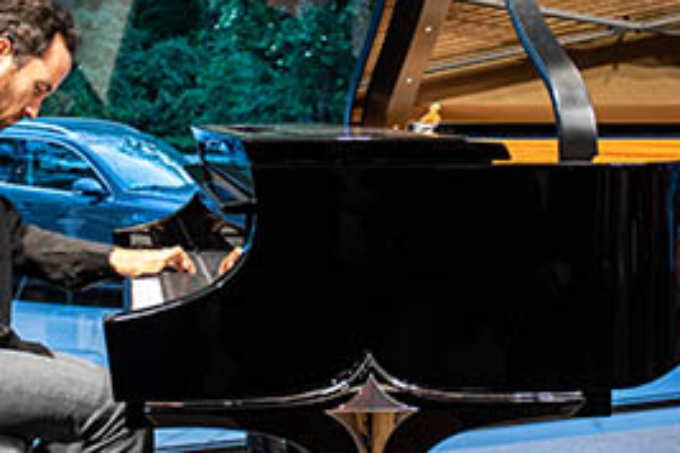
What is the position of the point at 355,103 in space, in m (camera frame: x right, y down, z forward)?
(0.03, -0.28, 3.22)

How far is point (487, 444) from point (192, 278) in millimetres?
2119

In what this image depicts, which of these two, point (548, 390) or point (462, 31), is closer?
point (548, 390)

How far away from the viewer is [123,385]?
7.36 feet

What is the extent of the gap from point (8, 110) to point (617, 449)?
266 cm

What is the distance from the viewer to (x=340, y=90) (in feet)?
16.1

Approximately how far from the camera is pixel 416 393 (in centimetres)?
228

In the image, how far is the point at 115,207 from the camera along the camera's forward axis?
461 cm

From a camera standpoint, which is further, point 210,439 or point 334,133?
point 210,439

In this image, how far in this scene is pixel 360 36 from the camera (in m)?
4.91

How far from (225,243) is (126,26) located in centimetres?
154

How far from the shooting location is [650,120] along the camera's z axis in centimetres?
363

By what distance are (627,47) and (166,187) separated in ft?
5.74

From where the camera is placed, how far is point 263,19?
4767mm

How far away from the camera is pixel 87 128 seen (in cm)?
456

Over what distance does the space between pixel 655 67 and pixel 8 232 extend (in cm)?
163

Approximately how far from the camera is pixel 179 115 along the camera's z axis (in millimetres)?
4683

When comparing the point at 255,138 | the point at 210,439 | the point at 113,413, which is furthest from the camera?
the point at 210,439

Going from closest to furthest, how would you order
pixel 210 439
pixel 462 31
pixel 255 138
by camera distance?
pixel 255 138 < pixel 462 31 < pixel 210 439

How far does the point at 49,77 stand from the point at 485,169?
1.10m

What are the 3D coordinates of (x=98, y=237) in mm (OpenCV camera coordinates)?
(-770, 35, 4611)

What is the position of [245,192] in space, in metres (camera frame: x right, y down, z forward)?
(-0.16, -0.06, 2.44)
